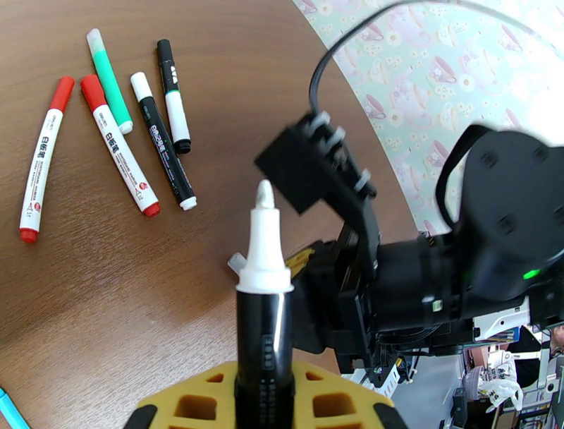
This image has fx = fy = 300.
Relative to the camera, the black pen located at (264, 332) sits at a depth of 6.6 cm.
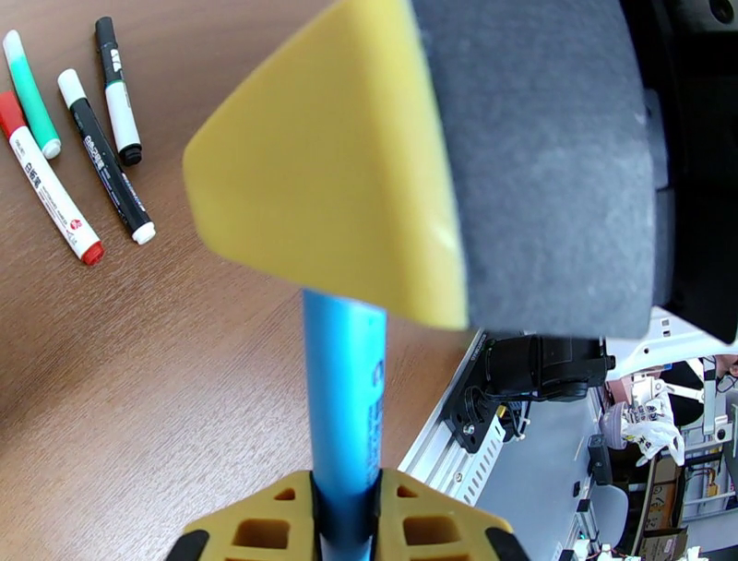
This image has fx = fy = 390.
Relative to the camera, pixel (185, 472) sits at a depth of 19.7 cm.
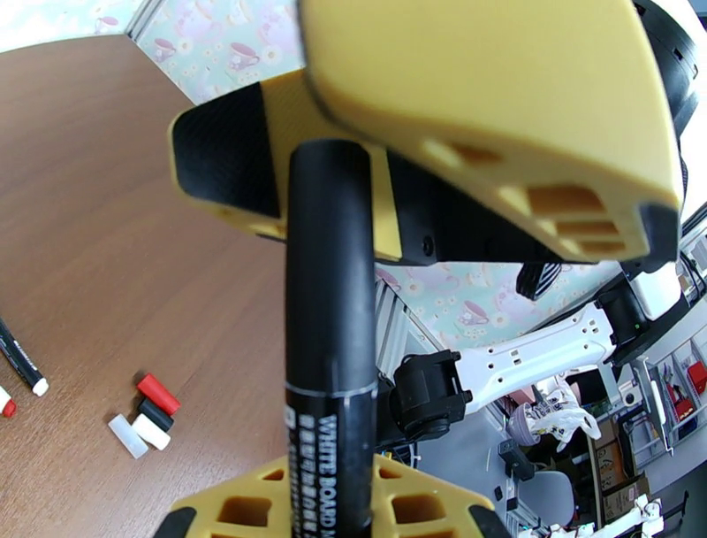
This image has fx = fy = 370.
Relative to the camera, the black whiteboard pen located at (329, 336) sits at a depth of 5.1 cm.
